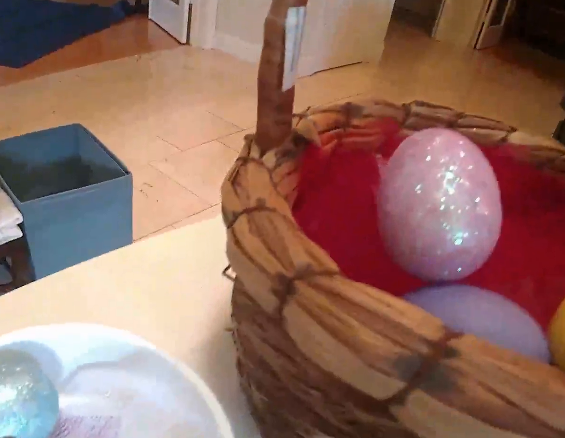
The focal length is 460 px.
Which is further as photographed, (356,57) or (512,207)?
(356,57)

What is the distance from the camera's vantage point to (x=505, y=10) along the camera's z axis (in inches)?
188.95

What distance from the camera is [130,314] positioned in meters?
0.270

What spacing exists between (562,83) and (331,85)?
2896 millimetres

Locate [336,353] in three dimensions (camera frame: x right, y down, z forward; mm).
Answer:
(17, 37, 132)

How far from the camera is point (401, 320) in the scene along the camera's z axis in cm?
13.0

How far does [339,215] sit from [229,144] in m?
2.051

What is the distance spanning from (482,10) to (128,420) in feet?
16.932

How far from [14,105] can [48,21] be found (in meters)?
1.643

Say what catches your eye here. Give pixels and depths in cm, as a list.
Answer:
- blue open box (70, 200): 113.7 cm
- purple egg (474, 317): 14.6 cm
- pink glitter egg (439, 204): 15.7 cm

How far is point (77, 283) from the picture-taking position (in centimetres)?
28.2

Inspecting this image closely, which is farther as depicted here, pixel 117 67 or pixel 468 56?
pixel 468 56

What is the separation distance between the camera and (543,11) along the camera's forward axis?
488.8cm

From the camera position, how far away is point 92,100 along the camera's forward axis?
2451mm

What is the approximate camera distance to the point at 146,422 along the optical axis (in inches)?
7.45

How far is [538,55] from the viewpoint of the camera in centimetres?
509.8

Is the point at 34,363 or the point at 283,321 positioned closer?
the point at 283,321

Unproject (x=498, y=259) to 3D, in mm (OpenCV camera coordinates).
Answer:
(108, 19, 245)
